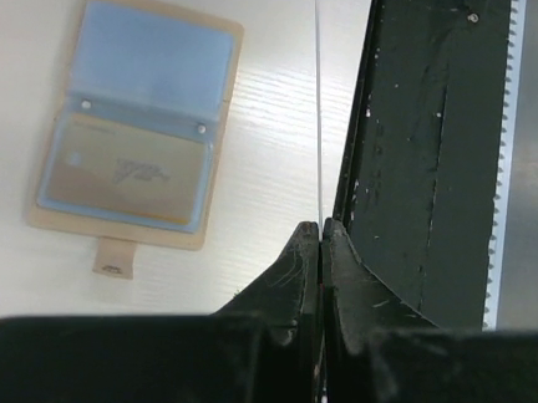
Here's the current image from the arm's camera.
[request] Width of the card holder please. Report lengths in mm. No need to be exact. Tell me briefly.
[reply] I'd say 101 millimeters.
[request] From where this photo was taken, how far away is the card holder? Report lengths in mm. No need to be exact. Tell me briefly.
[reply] Estimated at 306 millimeters.
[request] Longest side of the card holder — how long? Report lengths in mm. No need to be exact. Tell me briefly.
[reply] It's 160 millimeters long.
